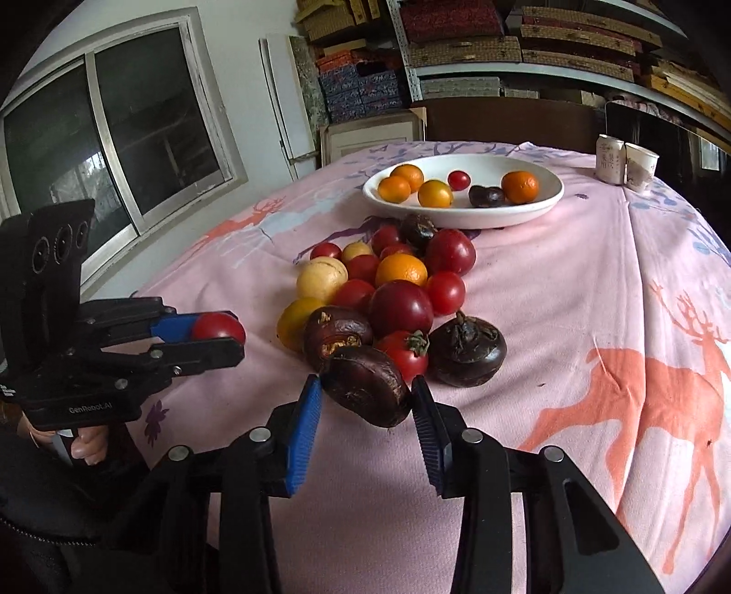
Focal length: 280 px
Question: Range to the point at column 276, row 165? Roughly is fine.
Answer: 1.36 m

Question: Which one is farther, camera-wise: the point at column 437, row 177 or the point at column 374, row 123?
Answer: the point at column 374, row 123

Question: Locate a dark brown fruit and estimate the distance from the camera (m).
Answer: column 368, row 384, 0.11 m

